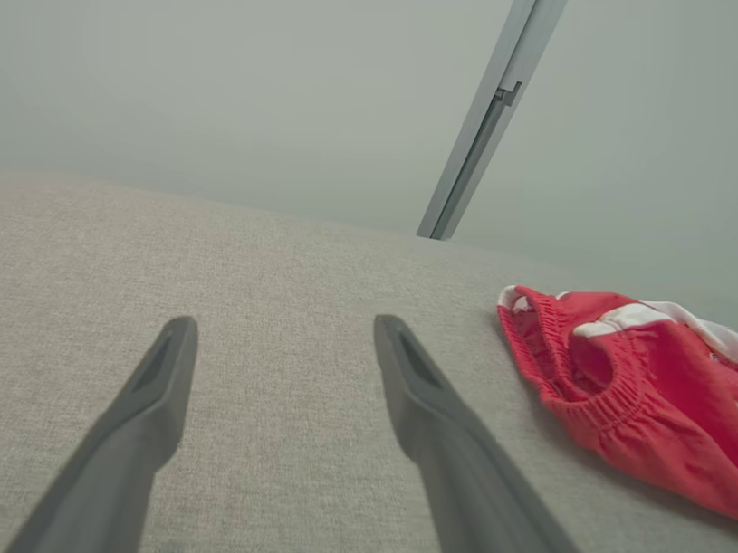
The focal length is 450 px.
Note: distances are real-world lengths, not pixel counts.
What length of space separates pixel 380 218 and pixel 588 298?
467 millimetres

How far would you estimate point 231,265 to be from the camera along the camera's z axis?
29.9 centimetres

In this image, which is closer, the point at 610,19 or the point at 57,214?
the point at 57,214

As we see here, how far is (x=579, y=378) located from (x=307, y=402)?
0.152 m

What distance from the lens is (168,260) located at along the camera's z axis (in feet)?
0.931

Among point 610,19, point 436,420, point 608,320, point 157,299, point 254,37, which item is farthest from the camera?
point 610,19

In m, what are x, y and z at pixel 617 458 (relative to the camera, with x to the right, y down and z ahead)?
(0.115, 0.086, 0.234)

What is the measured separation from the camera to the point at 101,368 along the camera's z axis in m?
0.194

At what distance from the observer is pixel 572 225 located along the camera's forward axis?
856 mm

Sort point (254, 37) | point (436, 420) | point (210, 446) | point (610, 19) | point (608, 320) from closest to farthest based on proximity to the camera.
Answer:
point (436, 420) < point (210, 446) < point (608, 320) < point (254, 37) < point (610, 19)

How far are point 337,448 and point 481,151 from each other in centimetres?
63.8

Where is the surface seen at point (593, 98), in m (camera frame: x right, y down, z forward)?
(0.331, -0.267, 0.728)

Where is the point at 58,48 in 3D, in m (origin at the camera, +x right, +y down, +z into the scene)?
(-0.393, -0.292, 0.508)

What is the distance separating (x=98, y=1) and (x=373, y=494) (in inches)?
24.34

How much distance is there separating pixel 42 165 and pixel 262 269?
50.4 cm

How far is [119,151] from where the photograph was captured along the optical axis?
59.9cm

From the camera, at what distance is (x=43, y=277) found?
0.762 ft

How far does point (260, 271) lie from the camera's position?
0.301m

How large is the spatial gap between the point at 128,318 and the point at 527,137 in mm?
684

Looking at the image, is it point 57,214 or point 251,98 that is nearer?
point 57,214

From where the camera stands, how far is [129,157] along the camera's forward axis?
60.8 cm

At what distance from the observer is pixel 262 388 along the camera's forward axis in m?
0.216

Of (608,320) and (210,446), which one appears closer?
(210,446)
